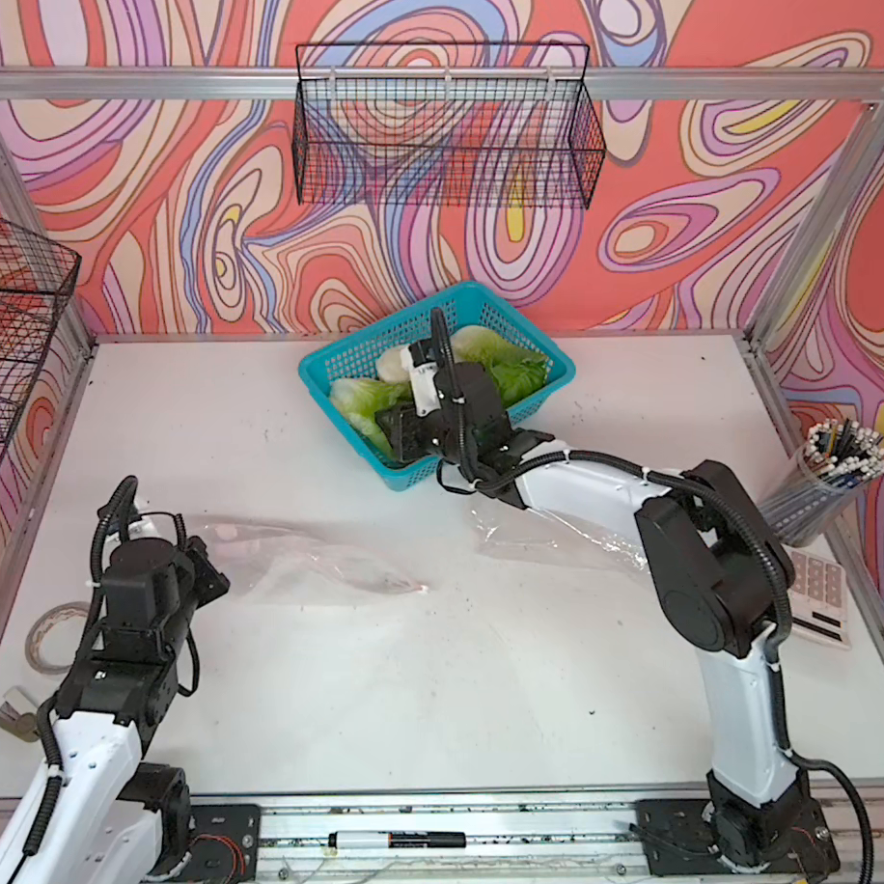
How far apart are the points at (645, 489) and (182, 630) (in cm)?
44.8
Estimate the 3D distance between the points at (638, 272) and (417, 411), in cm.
52.2
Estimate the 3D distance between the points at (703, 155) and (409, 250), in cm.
45.1
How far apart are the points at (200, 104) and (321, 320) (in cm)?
40.8
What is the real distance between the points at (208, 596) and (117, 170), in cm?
63.9
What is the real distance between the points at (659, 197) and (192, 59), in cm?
69.0
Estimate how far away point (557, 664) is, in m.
0.87
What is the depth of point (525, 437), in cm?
77.9
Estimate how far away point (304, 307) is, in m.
1.22
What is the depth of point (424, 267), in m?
1.16
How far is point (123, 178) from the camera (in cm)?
103.4
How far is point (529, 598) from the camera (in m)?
0.93
